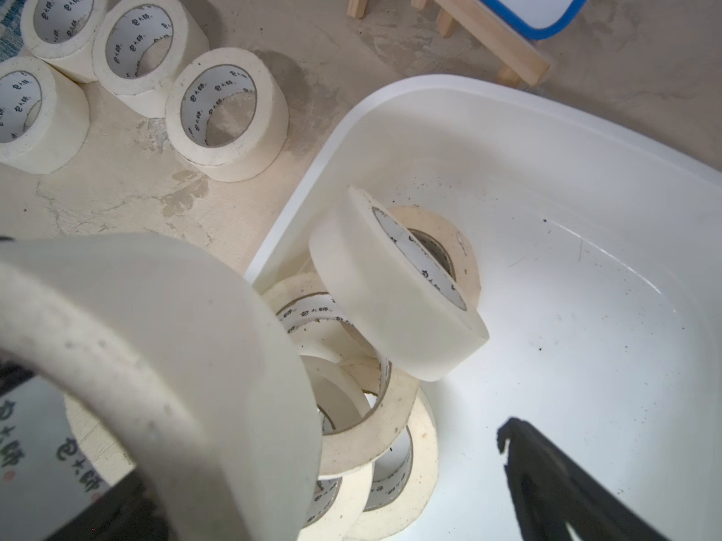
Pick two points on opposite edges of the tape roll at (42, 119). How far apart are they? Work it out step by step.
True size ≈ 11.3 cm
Edge pixels: (10, 165), (50, 66)
Size in the image = √((50 - 10)² + (165 - 66)²) = 107 px
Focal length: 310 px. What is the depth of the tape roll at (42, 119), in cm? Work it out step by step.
Distance from the camera = focal length × true size / size in the image = 310 × 11.3 / 107 = 32.7 cm
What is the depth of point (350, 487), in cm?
19.7
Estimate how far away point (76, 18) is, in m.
0.391
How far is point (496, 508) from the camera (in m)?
0.246
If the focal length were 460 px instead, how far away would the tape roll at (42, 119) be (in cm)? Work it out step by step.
Distance from the camera = focal length × true size / size in the image = 460 × 11.3 / 107 = 48.6 cm
